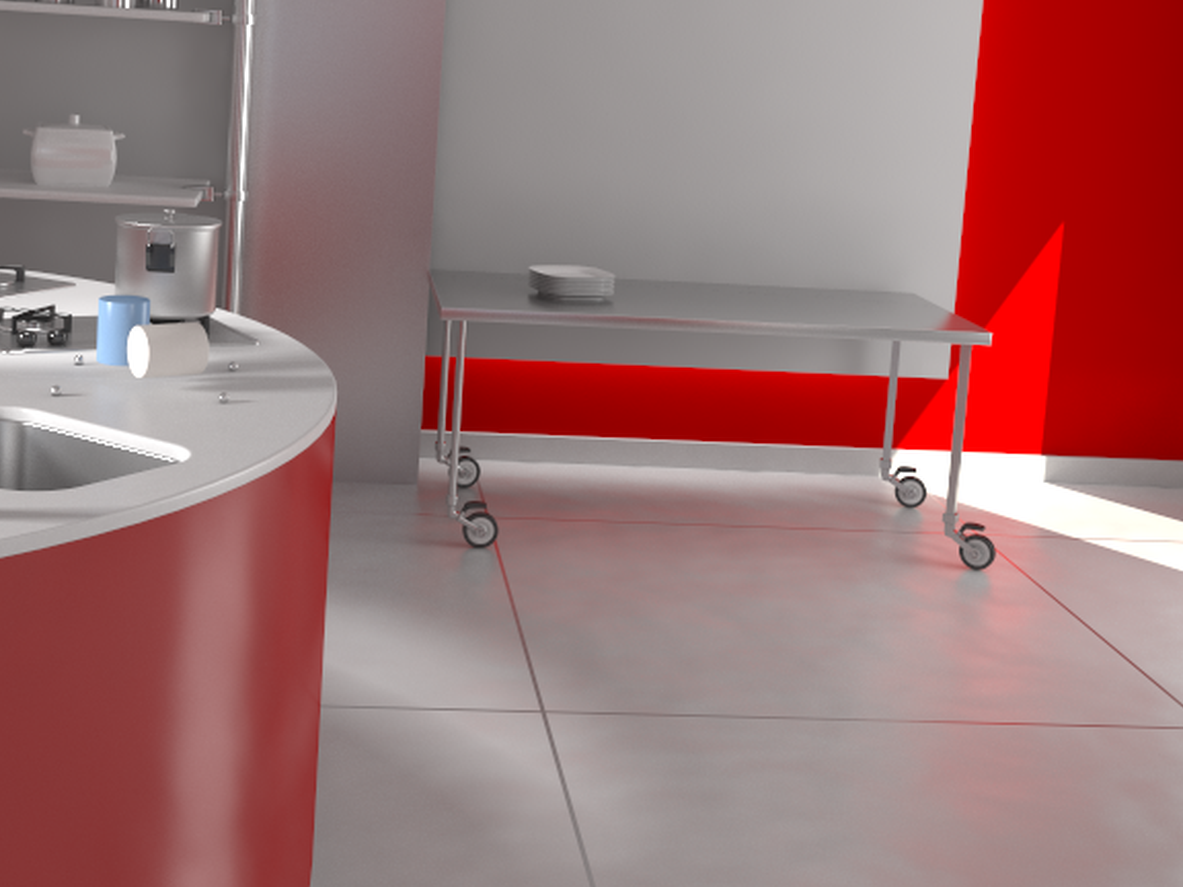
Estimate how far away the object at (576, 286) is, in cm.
529.2
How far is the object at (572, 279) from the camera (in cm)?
528.9
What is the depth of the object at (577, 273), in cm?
528.7
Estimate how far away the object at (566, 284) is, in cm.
529.1
